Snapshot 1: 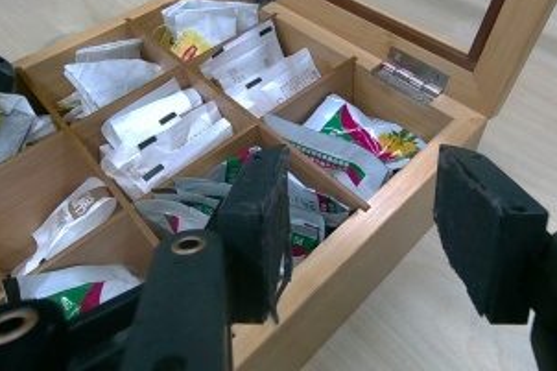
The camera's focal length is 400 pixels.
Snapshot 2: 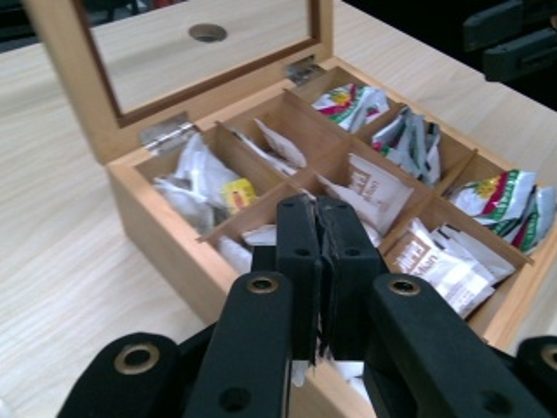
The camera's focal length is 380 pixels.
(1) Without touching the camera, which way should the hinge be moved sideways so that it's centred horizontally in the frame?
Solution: right
